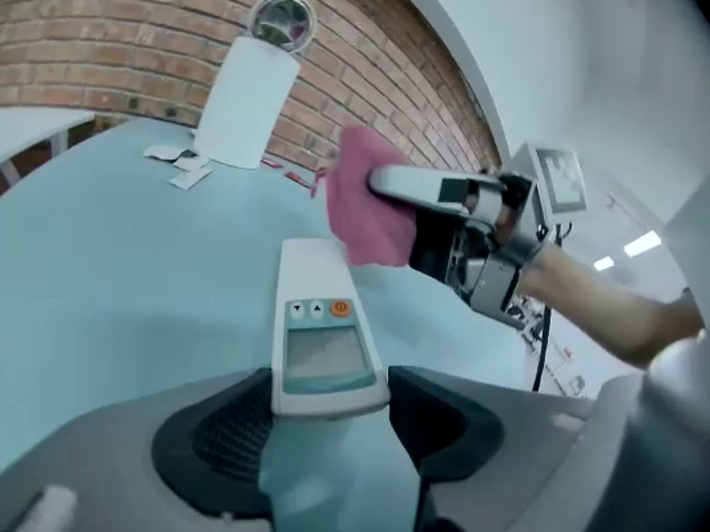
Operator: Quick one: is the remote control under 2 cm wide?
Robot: no
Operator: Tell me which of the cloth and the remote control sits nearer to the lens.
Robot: the remote control
